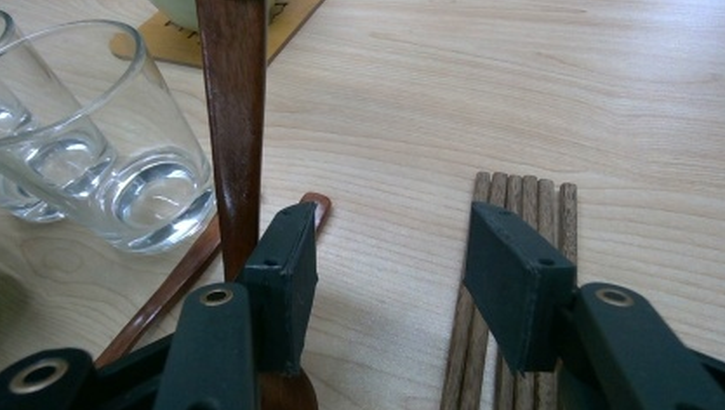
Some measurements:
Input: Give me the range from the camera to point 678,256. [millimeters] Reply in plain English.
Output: Approximately 159 mm.
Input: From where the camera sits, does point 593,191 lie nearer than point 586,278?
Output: No.
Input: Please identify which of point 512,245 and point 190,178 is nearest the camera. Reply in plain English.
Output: Point 512,245 is the nearer one.
